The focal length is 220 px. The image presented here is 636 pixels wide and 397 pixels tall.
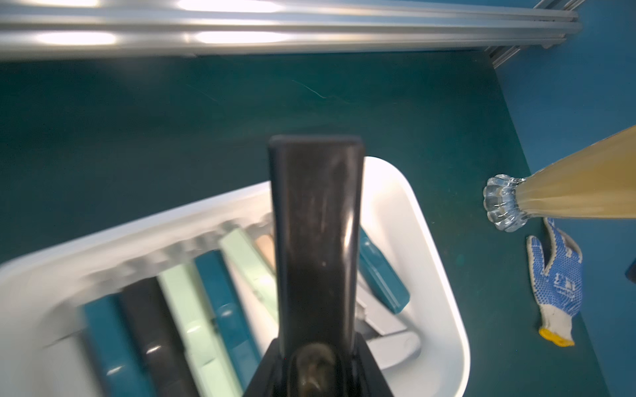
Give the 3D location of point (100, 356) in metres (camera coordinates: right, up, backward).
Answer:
(-0.158, -0.104, -0.162)

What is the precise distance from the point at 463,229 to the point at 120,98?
0.461m

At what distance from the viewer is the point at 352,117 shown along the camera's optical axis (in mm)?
307

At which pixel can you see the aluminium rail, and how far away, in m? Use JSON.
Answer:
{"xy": [234, 35], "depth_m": 0.189}

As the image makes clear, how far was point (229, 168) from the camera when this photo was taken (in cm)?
24.7

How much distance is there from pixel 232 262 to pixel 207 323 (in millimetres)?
50

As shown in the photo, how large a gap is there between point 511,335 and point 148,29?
21.80 inches

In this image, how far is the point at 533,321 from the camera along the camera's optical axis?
35.8cm

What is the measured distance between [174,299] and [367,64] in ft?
1.183

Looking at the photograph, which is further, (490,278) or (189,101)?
(490,278)

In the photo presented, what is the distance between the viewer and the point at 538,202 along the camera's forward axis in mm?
309

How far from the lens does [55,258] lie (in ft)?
0.480

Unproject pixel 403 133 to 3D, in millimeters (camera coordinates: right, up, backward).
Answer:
(131, 101, -331)

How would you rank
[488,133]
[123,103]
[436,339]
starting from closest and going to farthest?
[123,103]
[436,339]
[488,133]

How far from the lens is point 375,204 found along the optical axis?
0.264 meters

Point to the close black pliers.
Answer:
(316,223)

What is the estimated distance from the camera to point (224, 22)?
179mm

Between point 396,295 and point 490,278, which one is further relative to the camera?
point 490,278

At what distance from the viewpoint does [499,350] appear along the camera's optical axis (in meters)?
0.327

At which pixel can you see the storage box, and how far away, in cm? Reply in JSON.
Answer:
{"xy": [413, 223], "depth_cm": 23.1}
